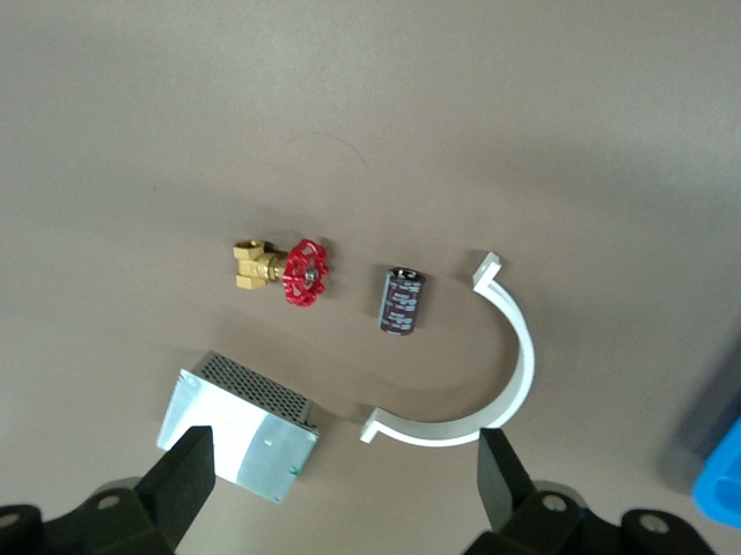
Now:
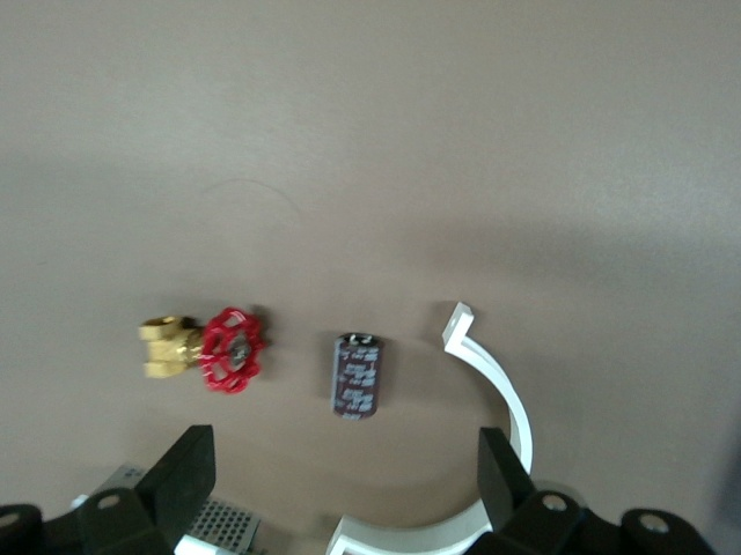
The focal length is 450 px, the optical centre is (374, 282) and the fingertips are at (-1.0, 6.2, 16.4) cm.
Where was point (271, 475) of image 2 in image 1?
[324, 372]
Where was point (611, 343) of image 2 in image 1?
[612, 297]
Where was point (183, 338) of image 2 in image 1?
[266, 260]
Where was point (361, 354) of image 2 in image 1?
[407, 286]
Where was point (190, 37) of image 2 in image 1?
[287, 5]
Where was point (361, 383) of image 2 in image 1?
[404, 308]
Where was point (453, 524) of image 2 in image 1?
[462, 422]
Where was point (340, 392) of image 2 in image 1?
[387, 314]
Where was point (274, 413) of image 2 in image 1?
[332, 324]
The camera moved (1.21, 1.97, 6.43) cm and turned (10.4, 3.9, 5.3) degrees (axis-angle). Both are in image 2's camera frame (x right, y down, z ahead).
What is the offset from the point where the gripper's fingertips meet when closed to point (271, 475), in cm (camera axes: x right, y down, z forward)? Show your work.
In image 1: (324, 372)
Lens distortion: small
With the camera's turn undone = (324, 372) rotated by (-10.4, -3.9, -5.3) degrees = (302, 469)
Shift in x = 302 - 271 = 31 px
Pixels from centre = 302 - 374 = -72 px
Depth = (focal length * move right - pixels from centre * move ahead) / shift = (450 * 1.21 - (-72) * 6.43) / 31 = (544.5 - (-462.96)) / 31 = 1007.46 / 31 = 32.5 cm
Right of the camera = (x - centre x) * depth / focal length = (271 - 374) * 32.5 / 450 = -7.4 cm
Down from the camera = (y - centre y) * depth / focal length = (475 - 282) * 32.5 / 450 = 13.9 cm
Offset = (right, down, depth) - fingertips = (-7.4, 13.9, 32.5) - (-1.0, 6.2, 16.4) = (-6.4, 7.7, 16.1) cm
Between the fingers? no
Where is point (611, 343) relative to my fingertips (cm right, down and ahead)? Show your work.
In image 1: (612, 297)
Lens distortion: small
With the camera's turn undone = (612, 297) rotated by (-10.4, -3.9, -5.3) degrees = (582, 358)
Shift in x = 582 - 611 = -29 px
Pixels from centre = 582 - 374 = 208 px
Depth = (focal length * move right - pixels from centre * move ahead) / shift = (450 * 1.21 - 208 * 6.43) / (-29) = (544.5 - 1337.44) / (-29) = -792.94 / (-29) = 27.3 cm
Right of the camera: about 14.5 cm
Down from the camera: about 3.8 cm
Offset = (right, down, depth) - fingertips = (14.5, 3.8, 27.3) - (-1.0, 6.2, 16.4) = (15.5, -2.4, 10.9) cm
Between the fingers? no
